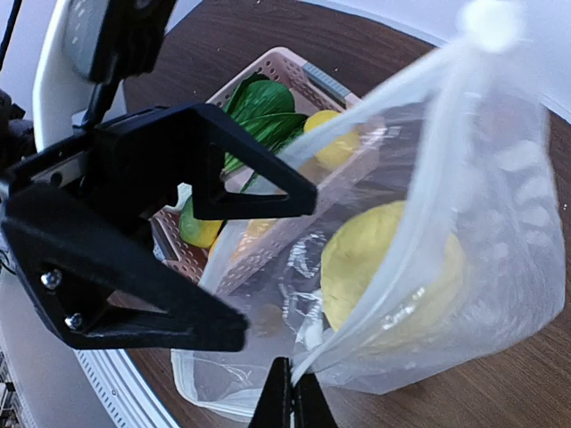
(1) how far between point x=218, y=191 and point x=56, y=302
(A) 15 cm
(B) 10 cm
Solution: (B) 10 cm
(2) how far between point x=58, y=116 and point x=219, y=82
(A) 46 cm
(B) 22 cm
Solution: (A) 46 cm
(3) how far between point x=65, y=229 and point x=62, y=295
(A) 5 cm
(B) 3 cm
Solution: (B) 3 cm
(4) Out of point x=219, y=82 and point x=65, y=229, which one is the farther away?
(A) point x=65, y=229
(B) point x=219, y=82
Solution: (B) point x=219, y=82
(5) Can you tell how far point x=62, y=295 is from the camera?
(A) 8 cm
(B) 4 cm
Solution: (A) 8 cm
